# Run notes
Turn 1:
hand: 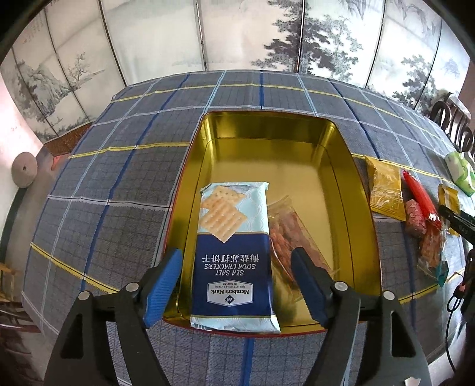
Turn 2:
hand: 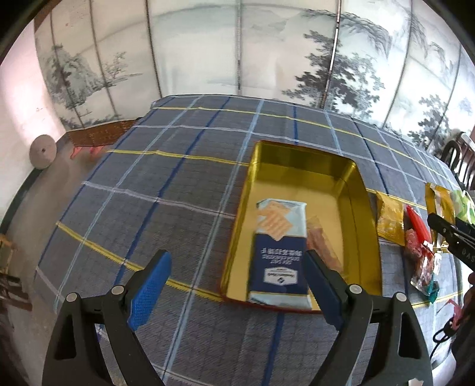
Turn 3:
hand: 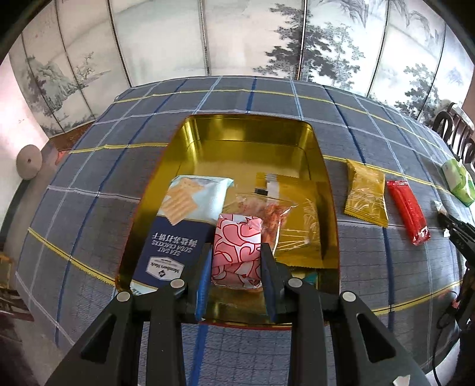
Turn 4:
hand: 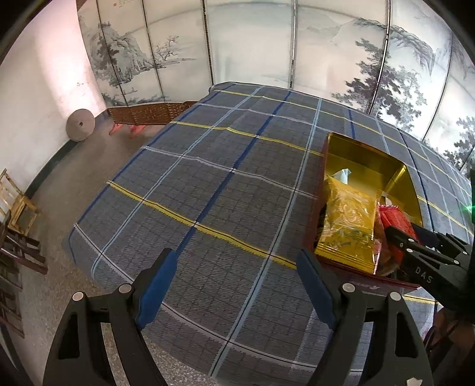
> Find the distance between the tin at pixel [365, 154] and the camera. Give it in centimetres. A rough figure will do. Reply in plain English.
From the viewpoint of this photo, the tin at pixel [365, 154] is 27 cm away.
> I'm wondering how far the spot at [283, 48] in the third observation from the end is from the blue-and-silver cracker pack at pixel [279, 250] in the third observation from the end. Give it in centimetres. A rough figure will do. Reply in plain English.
The blue-and-silver cracker pack at pixel [279, 250] in the third observation from the end and the spot at [283, 48] in the third observation from the end sit about 98 cm from each other.
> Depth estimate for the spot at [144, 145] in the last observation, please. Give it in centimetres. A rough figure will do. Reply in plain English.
The spot at [144, 145] in the last observation appears at a camera distance of 35 cm.
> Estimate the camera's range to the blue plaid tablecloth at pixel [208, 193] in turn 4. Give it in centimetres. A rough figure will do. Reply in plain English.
The z-distance from the camera to the blue plaid tablecloth at pixel [208, 193] in turn 4 is 26 cm.
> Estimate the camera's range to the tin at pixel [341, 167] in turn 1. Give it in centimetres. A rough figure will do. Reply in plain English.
Looking through the camera, the tin at pixel [341, 167] in turn 1 is about 19 cm away.
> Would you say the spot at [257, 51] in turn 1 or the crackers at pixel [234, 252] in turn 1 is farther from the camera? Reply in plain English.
Between the spot at [257, 51] in turn 1 and the crackers at pixel [234, 252] in turn 1, the object deeper in the scene is the spot at [257, 51] in turn 1.
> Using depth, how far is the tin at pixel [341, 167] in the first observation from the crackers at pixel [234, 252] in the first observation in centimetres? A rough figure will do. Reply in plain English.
The distance separating the tin at pixel [341, 167] in the first observation and the crackers at pixel [234, 252] in the first observation is roughly 17 cm.
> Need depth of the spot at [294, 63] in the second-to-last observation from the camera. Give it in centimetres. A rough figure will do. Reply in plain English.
In camera coordinates, the spot at [294, 63] in the second-to-last observation has a depth of 70 cm.
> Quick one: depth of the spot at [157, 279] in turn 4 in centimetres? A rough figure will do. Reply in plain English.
The spot at [157, 279] in turn 4 sits 8 cm from the camera.
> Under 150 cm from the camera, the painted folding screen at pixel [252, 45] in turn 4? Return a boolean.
True
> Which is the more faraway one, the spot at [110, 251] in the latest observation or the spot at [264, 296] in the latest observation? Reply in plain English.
Of the spot at [110, 251] in the latest observation and the spot at [264, 296] in the latest observation, the one farther from the camera is the spot at [110, 251] in the latest observation.
